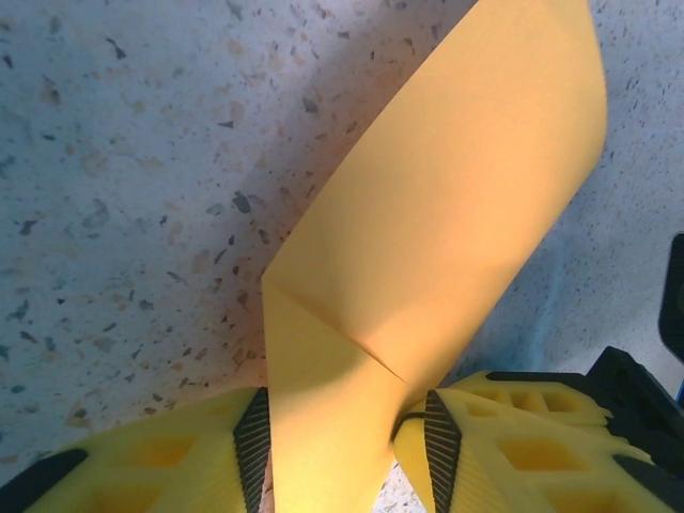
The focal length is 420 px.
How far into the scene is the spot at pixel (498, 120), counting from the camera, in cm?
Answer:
12.0 cm
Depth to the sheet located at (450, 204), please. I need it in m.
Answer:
0.121 m
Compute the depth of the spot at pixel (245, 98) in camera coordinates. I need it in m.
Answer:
0.083 m
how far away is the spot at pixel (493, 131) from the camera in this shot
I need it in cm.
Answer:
12.1 cm
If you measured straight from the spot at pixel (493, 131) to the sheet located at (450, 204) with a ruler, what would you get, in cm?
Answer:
2.5 cm
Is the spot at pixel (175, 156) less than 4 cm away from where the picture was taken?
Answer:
no
